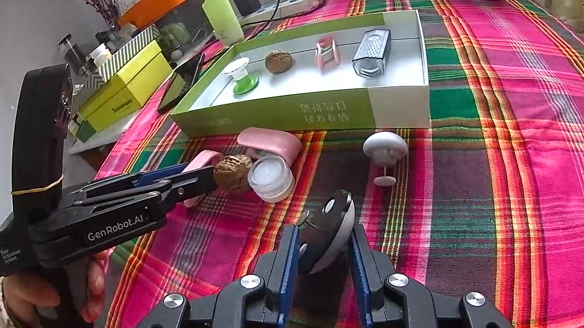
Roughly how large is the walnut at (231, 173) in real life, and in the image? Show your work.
True span ≈ 2.4 cm
Opposite edges: (229, 191), (234, 155)
Span in pixels = sqrt((234 - 229)^2 + (191 - 155)^2) = 36 px
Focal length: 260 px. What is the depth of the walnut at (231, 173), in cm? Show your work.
Distance from the camera = focal length * true span / span in pixels = 260 * 2.4 / 36 = 17.3 cm
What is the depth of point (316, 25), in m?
0.260
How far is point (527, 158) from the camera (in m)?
0.121
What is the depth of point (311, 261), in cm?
10.9
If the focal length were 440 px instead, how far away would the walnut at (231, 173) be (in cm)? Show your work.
Distance from the camera = focal length * true span / span in pixels = 440 * 2.4 / 36 = 29.3 cm
